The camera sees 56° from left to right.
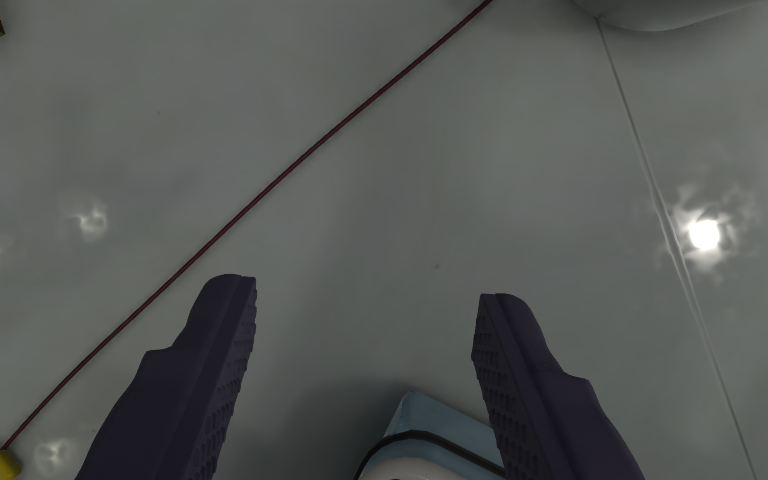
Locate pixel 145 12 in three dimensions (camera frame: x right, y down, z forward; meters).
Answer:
(-0.252, -0.241, 0.759)

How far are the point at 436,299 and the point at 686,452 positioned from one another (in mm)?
295

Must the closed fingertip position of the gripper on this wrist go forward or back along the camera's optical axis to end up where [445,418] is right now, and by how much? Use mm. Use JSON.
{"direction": "forward", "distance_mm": 499}

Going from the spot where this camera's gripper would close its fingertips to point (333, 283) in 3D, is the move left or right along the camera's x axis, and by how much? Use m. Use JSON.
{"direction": "left", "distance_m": 0.049}

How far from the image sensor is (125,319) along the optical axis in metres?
0.786

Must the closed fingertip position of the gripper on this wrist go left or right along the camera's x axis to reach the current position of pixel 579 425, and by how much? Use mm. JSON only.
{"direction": "right", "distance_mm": 35}

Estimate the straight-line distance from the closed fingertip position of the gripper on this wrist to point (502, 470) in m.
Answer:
0.468

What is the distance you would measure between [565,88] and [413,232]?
0.210 meters

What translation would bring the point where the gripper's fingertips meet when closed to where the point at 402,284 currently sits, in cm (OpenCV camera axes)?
(2.3, 2.8, 58.0)

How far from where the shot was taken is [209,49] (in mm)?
754

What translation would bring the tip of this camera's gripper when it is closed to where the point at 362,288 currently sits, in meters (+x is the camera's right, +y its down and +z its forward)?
(-0.018, 0.033, 0.586)

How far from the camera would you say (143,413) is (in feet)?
0.351

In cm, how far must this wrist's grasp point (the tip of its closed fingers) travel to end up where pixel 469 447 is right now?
48.7

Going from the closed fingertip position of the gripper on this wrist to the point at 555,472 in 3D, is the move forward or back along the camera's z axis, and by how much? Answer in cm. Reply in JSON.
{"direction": "back", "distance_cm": 6.3}

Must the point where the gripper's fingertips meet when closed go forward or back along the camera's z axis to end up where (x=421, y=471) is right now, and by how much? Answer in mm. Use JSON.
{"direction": "forward", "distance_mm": 368}

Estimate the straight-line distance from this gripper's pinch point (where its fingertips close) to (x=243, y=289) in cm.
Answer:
3.0

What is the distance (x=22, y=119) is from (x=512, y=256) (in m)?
0.549

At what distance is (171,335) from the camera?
30.74 inches

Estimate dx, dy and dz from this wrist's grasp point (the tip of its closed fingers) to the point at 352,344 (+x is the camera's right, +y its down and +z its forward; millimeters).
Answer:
(-29, 93, 591)

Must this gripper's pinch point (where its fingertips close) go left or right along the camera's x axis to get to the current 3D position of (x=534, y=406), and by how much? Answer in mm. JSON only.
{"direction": "right", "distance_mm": 29}
